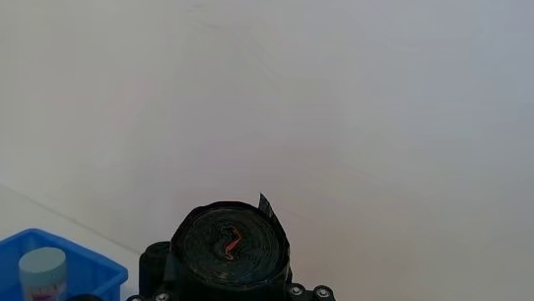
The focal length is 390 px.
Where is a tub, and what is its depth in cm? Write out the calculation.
Position in the image: (42, 285)
Edge pixels: (22, 288), (65, 288)
Size in the image = 65 - 22 = 43 px
Actual size ~ 4.5 cm
Depth = focal length * actual size / size in the image = 390 * 4.5 / 43 = 40.8 cm
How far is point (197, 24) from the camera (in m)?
0.460
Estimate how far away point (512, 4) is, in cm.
29.7
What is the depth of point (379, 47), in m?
0.356
